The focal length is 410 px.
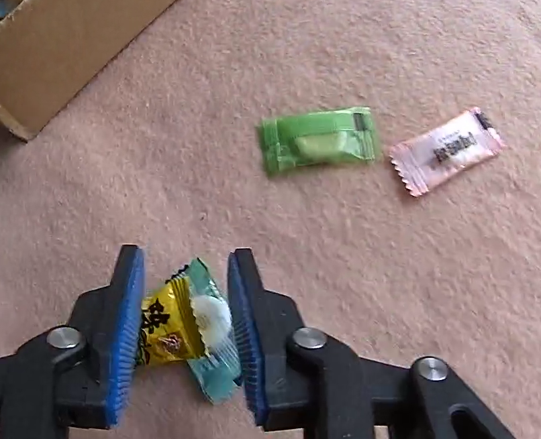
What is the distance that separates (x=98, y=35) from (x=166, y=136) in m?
0.071

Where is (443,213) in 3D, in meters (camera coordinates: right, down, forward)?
(0.068, 0.000, 0.152)

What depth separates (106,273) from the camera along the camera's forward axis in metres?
0.156

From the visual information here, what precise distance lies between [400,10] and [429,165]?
86 millimetres

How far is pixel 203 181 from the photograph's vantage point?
0.166m

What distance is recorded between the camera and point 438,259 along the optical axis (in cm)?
14.6

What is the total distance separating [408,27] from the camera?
0.592ft

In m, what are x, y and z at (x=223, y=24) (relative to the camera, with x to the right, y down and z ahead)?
(-0.021, -0.099, 0.194)

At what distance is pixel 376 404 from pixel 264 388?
0.90 inches

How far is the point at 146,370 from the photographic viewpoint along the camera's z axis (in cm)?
14.2

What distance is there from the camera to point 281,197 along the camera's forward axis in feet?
0.528

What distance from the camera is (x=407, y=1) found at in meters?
0.186

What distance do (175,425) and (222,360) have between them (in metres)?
0.031

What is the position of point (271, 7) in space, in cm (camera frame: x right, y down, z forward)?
(0.4, -10.9, 19.4)

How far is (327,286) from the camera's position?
0.484 ft

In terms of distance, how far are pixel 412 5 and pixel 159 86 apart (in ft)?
0.450

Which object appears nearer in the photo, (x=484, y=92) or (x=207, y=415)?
(x=207, y=415)

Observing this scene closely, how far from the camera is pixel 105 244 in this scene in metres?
0.160

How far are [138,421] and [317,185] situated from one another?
113 millimetres

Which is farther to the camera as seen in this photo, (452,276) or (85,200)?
(85,200)
